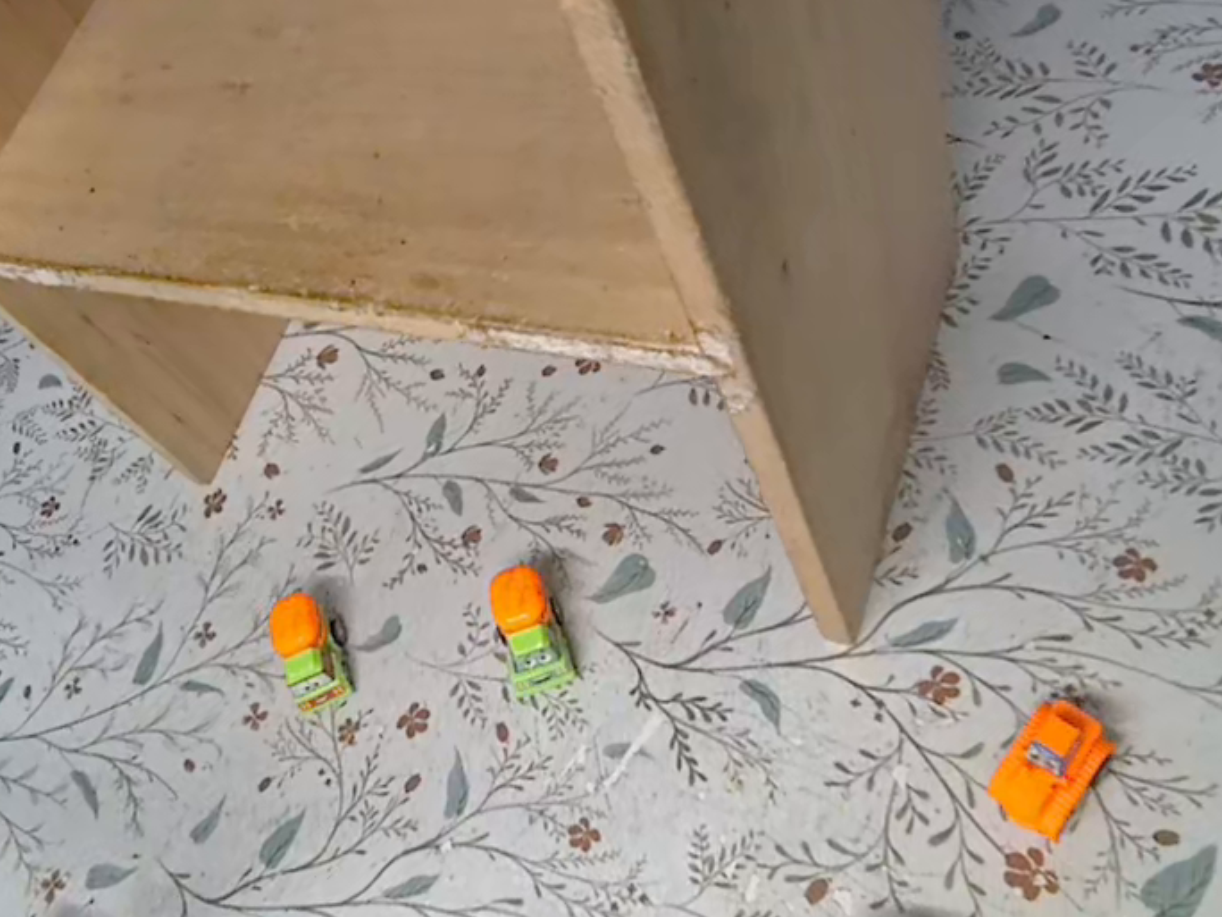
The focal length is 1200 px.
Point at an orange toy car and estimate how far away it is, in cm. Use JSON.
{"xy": [1056, 755], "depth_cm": 44.1}
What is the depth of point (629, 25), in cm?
25.8
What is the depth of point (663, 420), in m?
0.615
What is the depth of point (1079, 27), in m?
0.628
